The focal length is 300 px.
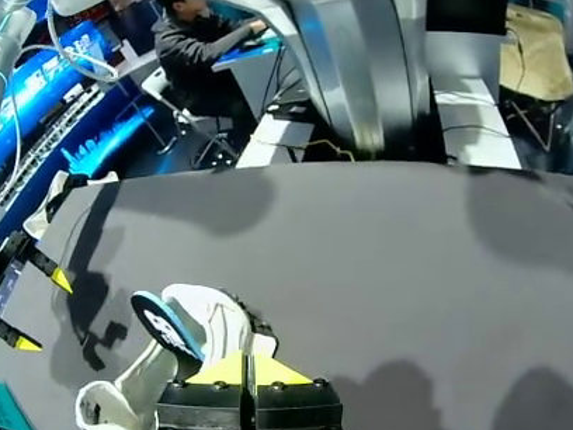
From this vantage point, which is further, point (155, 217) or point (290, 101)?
point (290, 101)

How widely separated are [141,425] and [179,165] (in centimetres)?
217.1

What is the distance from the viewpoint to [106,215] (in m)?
0.600

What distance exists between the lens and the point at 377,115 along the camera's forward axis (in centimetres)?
66.4

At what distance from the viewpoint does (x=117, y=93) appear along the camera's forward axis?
2.221 m

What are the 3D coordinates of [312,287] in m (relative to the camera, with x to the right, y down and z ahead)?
(0.030, 0.082, 0.331)

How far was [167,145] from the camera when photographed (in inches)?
96.54

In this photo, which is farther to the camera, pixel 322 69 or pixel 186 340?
pixel 322 69

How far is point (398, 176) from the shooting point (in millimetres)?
392

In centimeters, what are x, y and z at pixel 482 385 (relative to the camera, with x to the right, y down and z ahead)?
(19.0, 15.2, 20.0)

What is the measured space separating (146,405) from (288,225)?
281 millimetres

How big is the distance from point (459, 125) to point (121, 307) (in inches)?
36.01

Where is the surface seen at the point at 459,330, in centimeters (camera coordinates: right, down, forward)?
(17.5, 10.9, 24.3)

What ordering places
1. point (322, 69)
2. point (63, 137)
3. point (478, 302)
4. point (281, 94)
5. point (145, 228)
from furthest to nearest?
point (63, 137)
point (281, 94)
point (322, 69)
point (145, 228)
point (478, 302)

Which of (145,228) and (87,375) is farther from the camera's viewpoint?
(145,228)

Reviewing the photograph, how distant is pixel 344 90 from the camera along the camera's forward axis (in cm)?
63.6

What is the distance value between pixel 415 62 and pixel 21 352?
112.5cm

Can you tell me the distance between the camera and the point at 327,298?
1.034ft

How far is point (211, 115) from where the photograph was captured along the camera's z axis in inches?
58.92

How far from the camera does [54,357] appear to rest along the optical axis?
379 mm

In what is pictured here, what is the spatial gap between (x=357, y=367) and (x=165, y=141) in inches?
105.60

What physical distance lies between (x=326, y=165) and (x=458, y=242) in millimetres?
228

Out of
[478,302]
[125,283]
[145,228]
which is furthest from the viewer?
[145,228]
